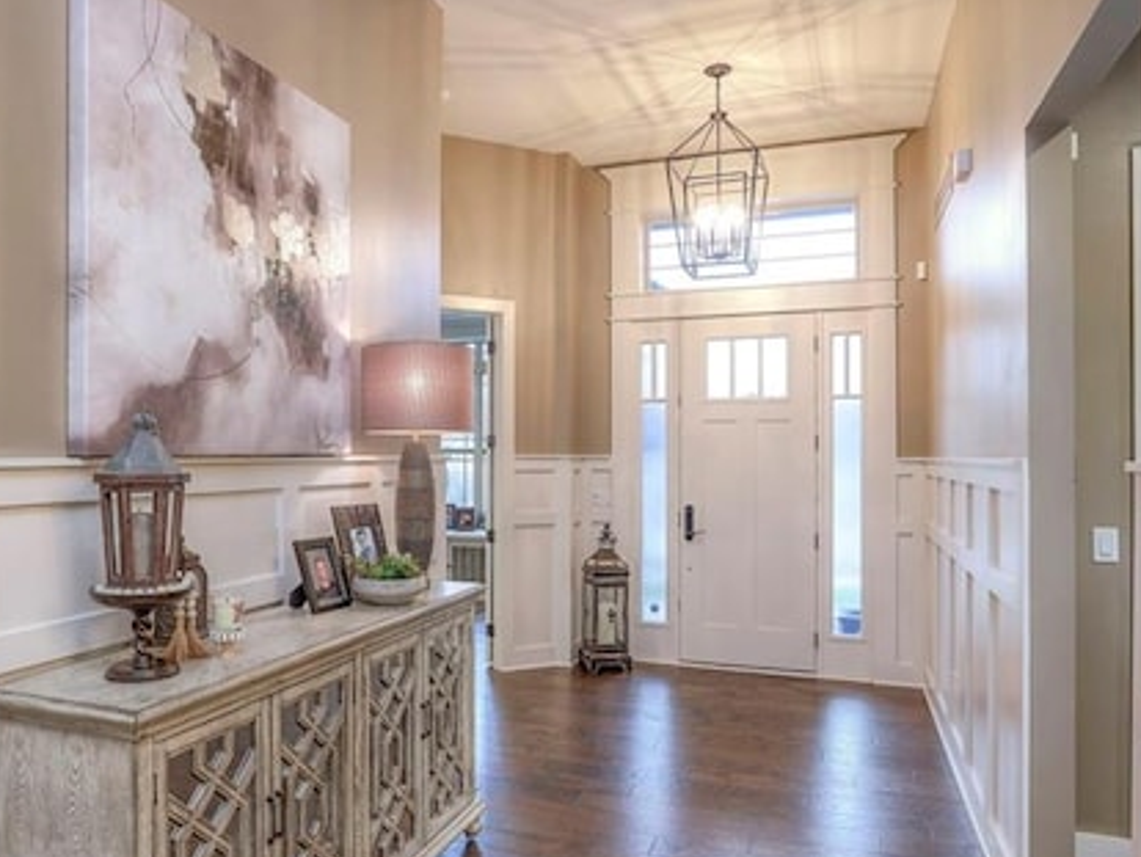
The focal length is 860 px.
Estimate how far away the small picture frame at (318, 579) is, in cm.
261.1
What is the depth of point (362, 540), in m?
2.88
